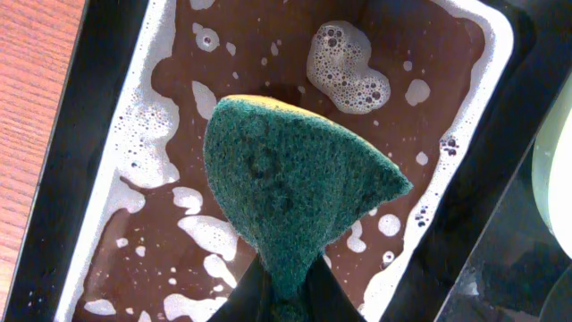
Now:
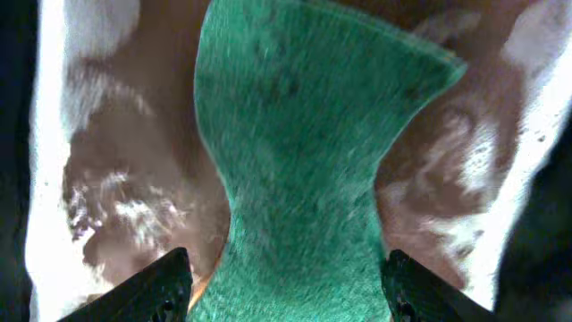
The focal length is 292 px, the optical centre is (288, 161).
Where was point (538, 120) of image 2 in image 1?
[458, 128]
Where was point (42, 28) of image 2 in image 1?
[146, 16]
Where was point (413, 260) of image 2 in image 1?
on the gripper
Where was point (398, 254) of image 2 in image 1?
on the gripper
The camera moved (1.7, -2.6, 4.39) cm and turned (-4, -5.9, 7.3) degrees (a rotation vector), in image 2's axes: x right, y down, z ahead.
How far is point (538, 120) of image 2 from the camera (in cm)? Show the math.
Match in image 1: (458, 128)
Lens distortion: small
Corrected for the turn = (458, 128) rotated by (4, 5.9, -7.3) degrees = (496, 79)
Disparity in x = 496 - 538 = -42 px
Pixels from centre = 496 - 288 = 208 px
Depth = (focal length · move right - pixels from centre · move ahead) / disparity = (292 · 1.7 - 208 · 4.39) / (-42) = (496.4 - 913.12) / (-42) = -416.72 / (-42) = 9.9 cm
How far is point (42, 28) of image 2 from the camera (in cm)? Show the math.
Match in image 1: (146, 16)
Lens distortion: small
Corrected for the turn = (146, 16) rotated by (4, 5.9, -7.3) degrees = (159, 15)
Disparity in x = 159 - 42 = 117 px
Pixels from centre = 159 - 288 = -129 px
Depth = (focal length · move right - pixels from centre · move ahead) / disparity = (292 · 1.7 - (-129) · 4.39) / 117 = (496.4 - (-566.31)) / 117 = 1062.71 / 117 = 9.1 cm
